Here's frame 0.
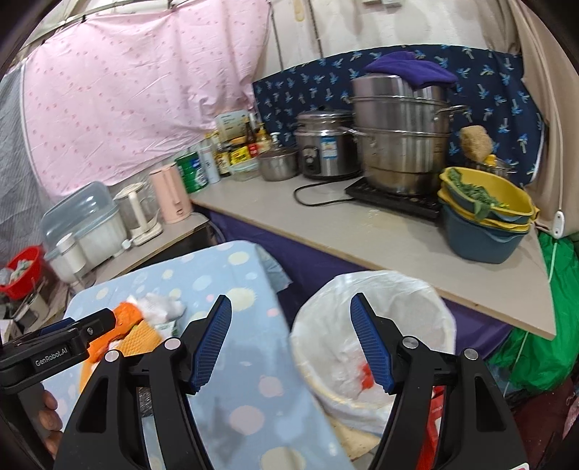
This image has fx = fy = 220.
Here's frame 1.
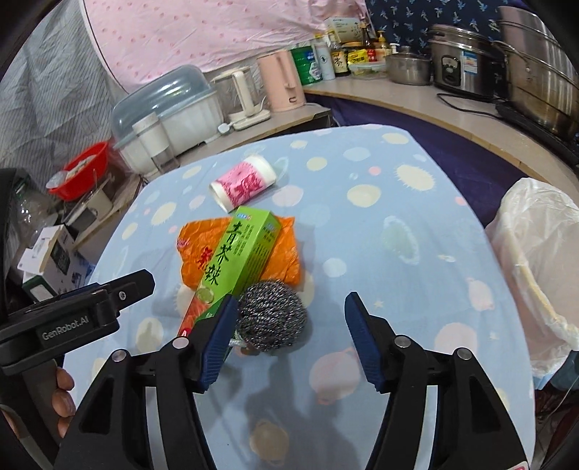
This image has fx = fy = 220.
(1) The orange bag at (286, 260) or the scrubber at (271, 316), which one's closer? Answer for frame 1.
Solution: the scrubber
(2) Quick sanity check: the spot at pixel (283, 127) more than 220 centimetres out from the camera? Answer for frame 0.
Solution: no
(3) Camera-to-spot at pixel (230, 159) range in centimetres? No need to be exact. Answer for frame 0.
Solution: approximately 108 centimetres
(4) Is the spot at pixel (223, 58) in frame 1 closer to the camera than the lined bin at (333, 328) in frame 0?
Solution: no
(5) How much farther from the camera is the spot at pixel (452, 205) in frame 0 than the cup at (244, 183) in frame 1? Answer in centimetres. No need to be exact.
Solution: 5 centimetres
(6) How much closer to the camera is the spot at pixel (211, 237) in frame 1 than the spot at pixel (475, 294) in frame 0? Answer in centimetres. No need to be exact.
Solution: 5 centimetres
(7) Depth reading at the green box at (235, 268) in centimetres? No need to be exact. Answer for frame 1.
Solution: approximately 19 centimetres
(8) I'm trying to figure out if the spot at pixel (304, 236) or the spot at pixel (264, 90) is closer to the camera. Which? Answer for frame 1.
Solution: the spot at pixel (304, 236)
